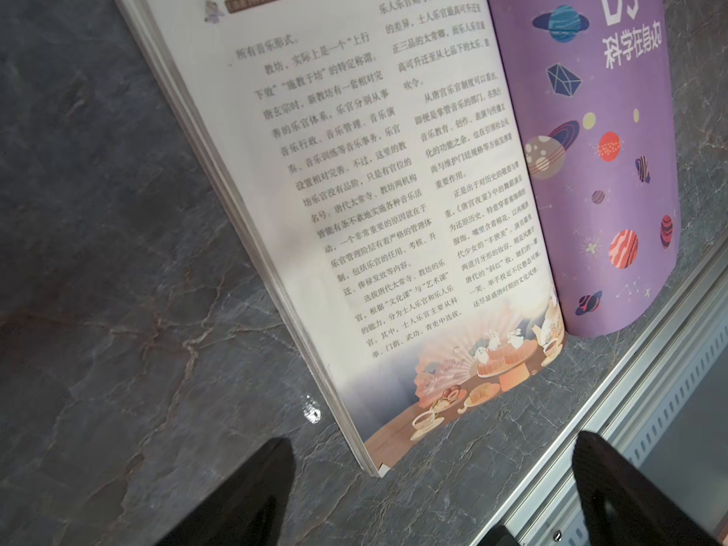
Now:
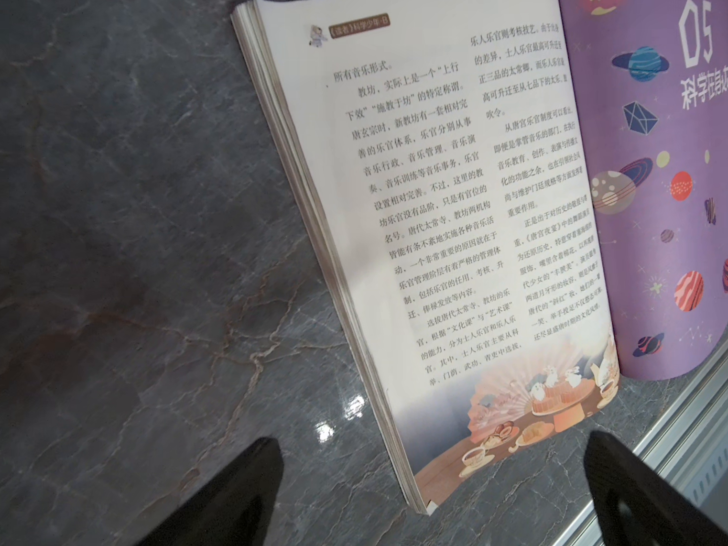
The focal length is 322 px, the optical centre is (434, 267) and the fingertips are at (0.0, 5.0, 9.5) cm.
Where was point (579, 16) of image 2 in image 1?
out of view
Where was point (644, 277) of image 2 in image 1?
[579, 238]
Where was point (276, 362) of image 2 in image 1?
[210, 347]
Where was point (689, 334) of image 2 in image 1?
[626, 290]
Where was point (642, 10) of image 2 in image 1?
out of view
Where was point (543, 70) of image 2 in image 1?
[461, 35]
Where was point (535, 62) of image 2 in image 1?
[451, 28]
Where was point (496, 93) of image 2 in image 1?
[412, 62]
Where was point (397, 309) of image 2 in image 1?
[331, 287]
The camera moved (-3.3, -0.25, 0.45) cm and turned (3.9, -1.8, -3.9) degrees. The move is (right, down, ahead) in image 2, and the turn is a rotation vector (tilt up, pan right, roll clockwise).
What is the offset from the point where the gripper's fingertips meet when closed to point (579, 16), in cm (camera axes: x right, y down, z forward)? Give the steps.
In image 1: out of view, so can't triangulate
Depth ~ 18.7 cm
Right of the camera ~ 8.4 cm
Down from the camera ~ -13.7 cm
From the fingertips = (right, down, depth) - fingertips = (8.4, -13.7, 18.7) - (0.0, 5.0, 9.5) = (8.4, -18.7, 9.2) cm
Would the fingertips close on that exact spot? no
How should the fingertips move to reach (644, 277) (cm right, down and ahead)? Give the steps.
In image 1: (579, 238)
Lens distortion: small
With the camera's turn undone = (579, 238) rotated by (-3.9, 1.8, 3.9) degrees = (592, 270)
Disparity in x = 592 - 644 = -52 px
Pixels from centre = 592 - 434 = 158 px
Depth = (focal length * move right - pixels from centre * move ahead) / disparity = (322 * (-3.3) - 158 * 0.45) / (-52) = (-1062.6 - 71.1) / (-52) = -1133.7 / (-52) = 21.8 cm
Right of the camera = (x - centre x) * depth / focal length = (644 - 434) * 21.8 / 322 = 14.2 cm
Down from the camera = (y - centre y) * depth / focal length = (277 - 267) * 21.8 / 322 = 0.7 cm
From the fingertips = (right, down, depth) - fingertips = (14.2, 0.7, 21.8) - (0.0, 5.0, 9.5) = (14.2, -4.3, 12.3) cm
Would the fingertips close on that exact spot? no
